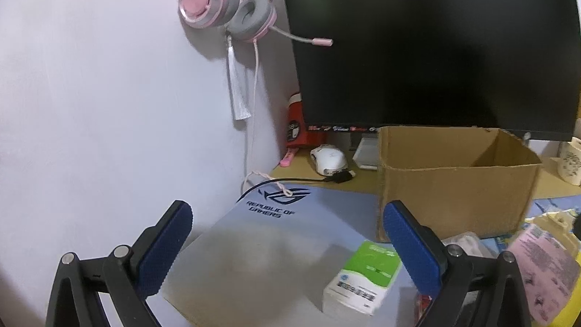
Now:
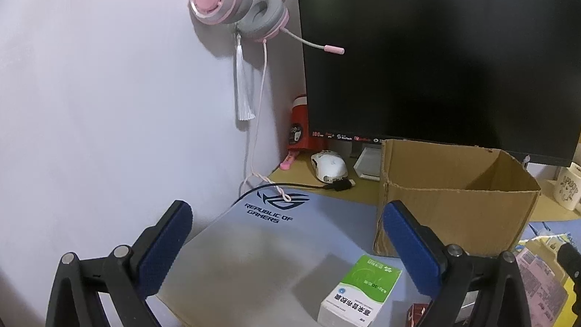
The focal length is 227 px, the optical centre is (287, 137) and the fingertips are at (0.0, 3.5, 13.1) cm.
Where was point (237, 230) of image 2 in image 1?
[241, 228]
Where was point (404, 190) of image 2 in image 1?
[400, 172]
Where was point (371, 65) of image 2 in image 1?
[362, 55]
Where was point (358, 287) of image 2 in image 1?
[361, 273]
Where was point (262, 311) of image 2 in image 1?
[267, 305]
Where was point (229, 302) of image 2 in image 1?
[234, 299]
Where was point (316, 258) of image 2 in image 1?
[319, 249]
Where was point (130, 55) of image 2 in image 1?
[125, 63]
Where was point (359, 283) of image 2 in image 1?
[362, 269]
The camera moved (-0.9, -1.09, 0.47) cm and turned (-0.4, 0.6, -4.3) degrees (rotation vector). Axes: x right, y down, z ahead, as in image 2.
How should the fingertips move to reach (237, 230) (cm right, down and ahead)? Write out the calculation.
Same point in image 1: (241, 228)
Lens distortion: small
Without the rotation = (241, 228) rotated by (0.4, -0.6, 4.3) degrees = (232, 223)
Disparity in y = 223 - 230 = -7 px, too small to triangulate
Depth by eye: about 31.0 cm
Right of the camera: about -7.4 cm
Down from the camera: about 13.8 cm
Offset = (right, down, depth) - fingertips = (-7.4, 13.8, 31.0) - (0.0, 3.5, 13.1) = (-7.4, 10.3, 17.9) cm
Between the fingers? no
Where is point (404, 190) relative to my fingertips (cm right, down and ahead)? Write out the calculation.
Same point in image 1: (400, 172)
Lens distortion: too large to triangulate
Depth by eye: about 19.8 cm
Right of the camera: about 11.5 cm
Down from the camera: about 5.3 cm
Offset = (right, down, depth) - fingertips = (11.5, 5.3, 19.8) - (0.0, 3.5, 13.1) = (11.5, 1.8, 6.7) cm
Between the fingers? no
